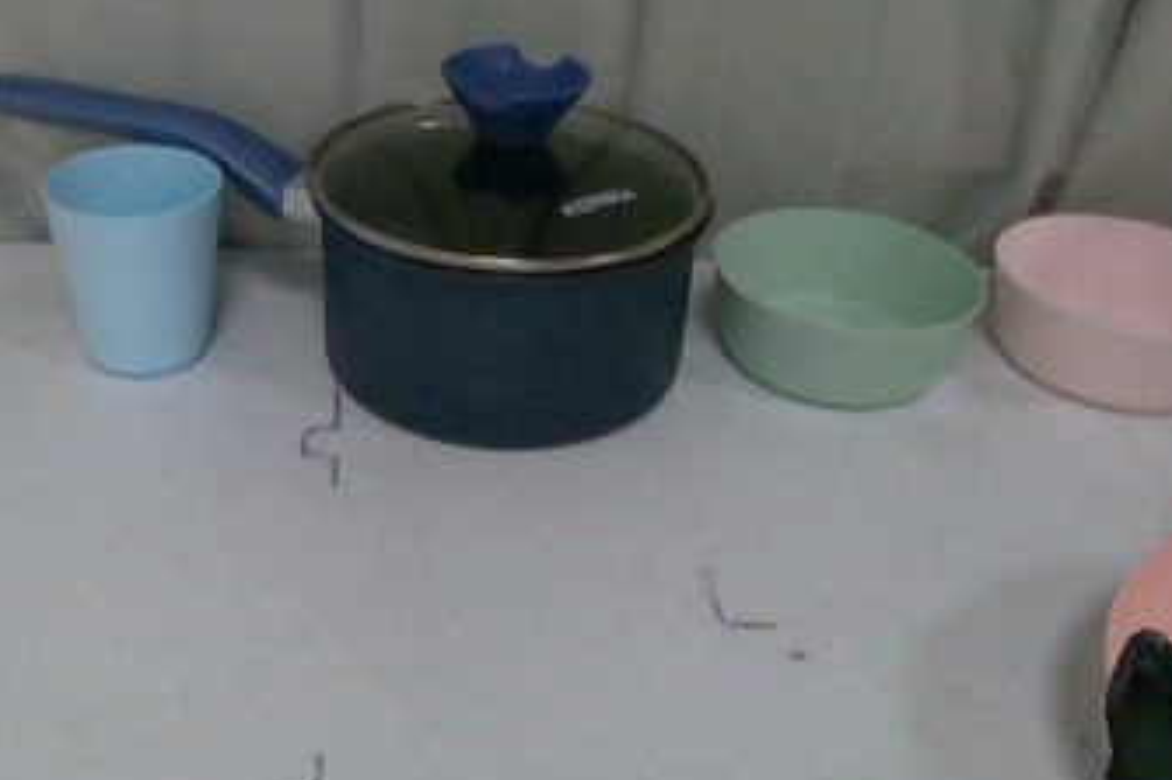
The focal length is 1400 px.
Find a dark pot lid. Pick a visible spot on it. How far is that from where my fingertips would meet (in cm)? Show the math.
Where the fingertips would meet: at (505, 643), depth ≈ 10.2 cm
Dark pot lid: at (606, 190), depth ≈ 57.4 cm
Ahead = object depth - fingertip depth = 57.4 - 10.2 = 47.2 cm
Right of the fingertips ≈ 8.3 cm
Down from the fingertips ≈ -8.6 cm
Total distance = sqrt(ahead^2 + right^2 + down^2) = sqrt(47.2^2 + 8.3^2 + (-8.6)^2) = 48.7 cm
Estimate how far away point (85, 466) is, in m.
0.57
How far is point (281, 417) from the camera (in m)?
0.60
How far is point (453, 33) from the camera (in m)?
0.64
